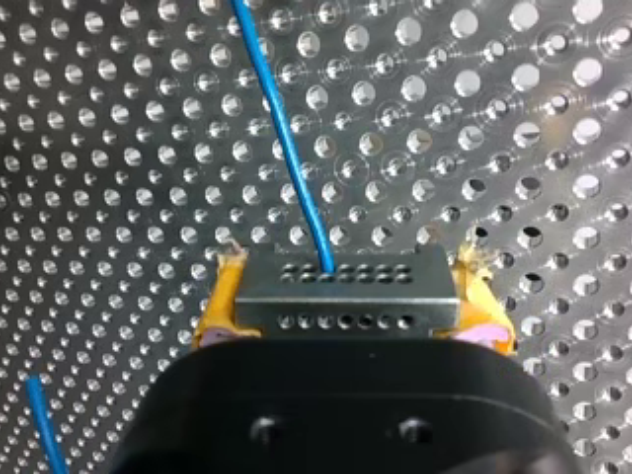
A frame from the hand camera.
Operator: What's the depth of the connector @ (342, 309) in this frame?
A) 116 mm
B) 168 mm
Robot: A
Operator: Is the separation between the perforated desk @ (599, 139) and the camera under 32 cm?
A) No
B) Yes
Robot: B
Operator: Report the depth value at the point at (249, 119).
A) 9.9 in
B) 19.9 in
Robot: A
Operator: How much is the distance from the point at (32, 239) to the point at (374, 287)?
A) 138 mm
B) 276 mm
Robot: B
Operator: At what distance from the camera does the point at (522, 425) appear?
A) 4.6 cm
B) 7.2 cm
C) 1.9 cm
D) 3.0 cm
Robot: B
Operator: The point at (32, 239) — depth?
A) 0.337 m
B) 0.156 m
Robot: A
